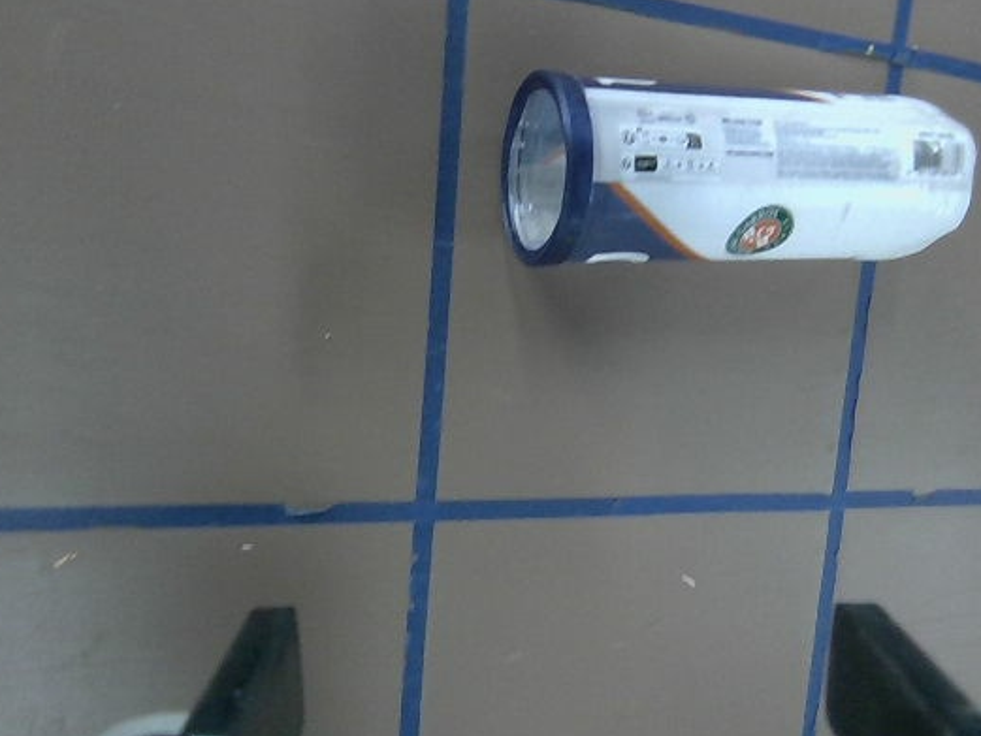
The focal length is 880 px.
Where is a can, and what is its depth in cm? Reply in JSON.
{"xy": [641, 170], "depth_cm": 34.1}
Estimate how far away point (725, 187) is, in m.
0.357
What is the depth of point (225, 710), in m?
0.113
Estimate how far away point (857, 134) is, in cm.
37.5
